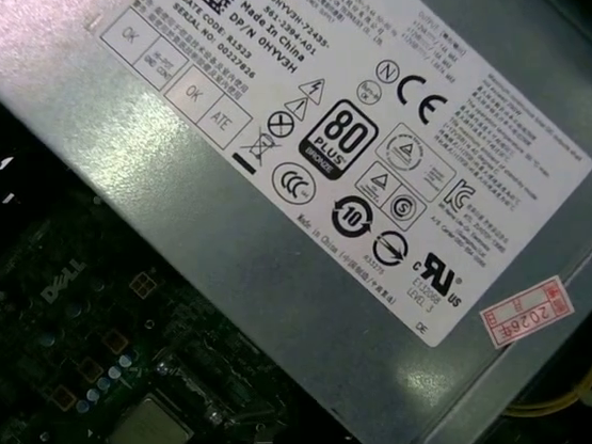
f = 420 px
[INFO] the power supply located at (348, 177) to the point at (45, 438) straight line: 22 cm
[INFO] the point at (159, 151) to the point at (112, 344) straight line: 16 cm
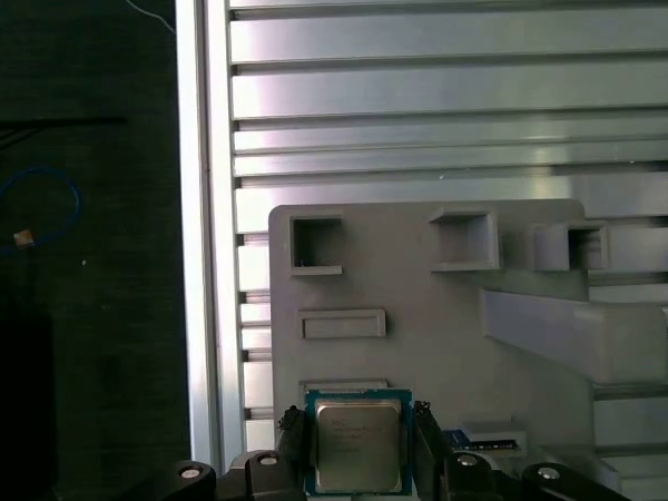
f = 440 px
[INFO] the point at (478, 74) to the point at (628, 136) straight line: 12 cm
[INFO] the cpu located at (357, 443) to the point at (147, 467) straight line: 123 cm
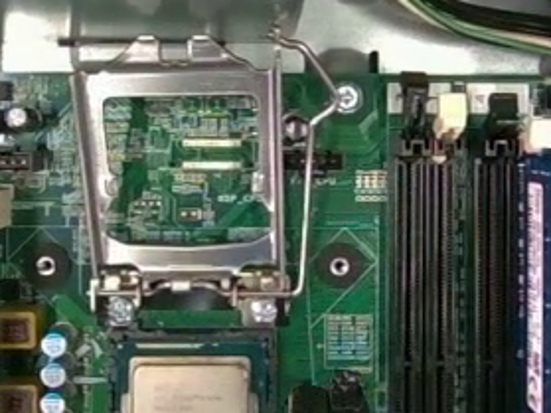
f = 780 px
[INFO] the point at (0, 184) to the point at (89, 12) straight line: 7 cm
[INFO] the point at (322, 107) to the point at (18, 366) straight line: 10 cm
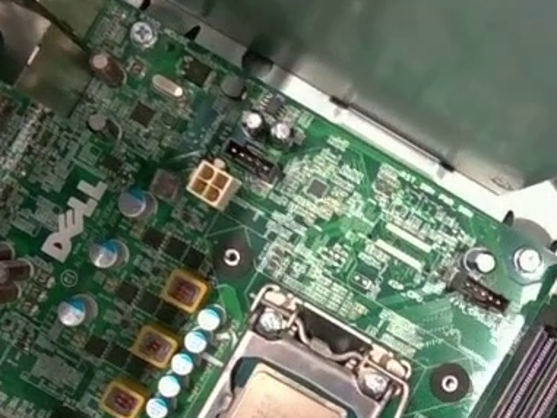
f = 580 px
[INFO] the green motherboard located at (348, 214) to the point at (21, 347) straight line: 11 cm
[INFO] the point at (322, 79) to the point at (136, 12) straight line: 6 cm
